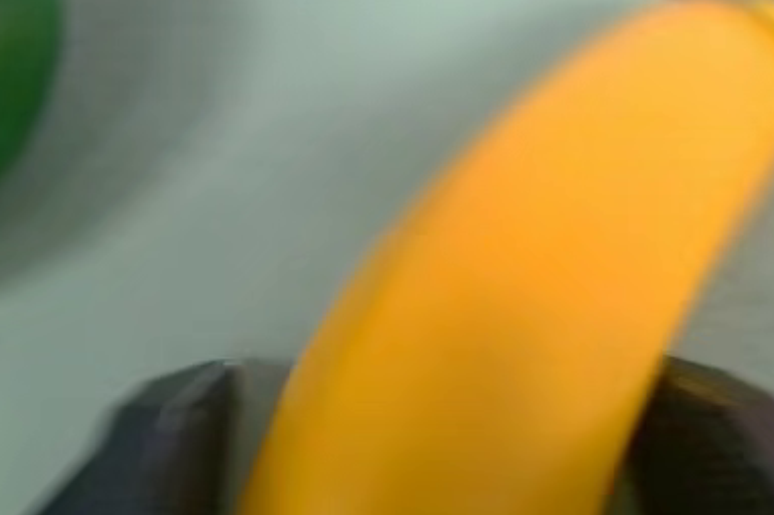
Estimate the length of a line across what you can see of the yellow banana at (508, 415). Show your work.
True span ≈ 3.3 cm
Opposite edges: (312, 344), (619, 456)
Span in pixels = √((619 − 312)² + (456 − 344)²) = 327 px
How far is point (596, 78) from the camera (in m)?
0.10
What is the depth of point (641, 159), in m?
0.09
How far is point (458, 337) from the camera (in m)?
0.08
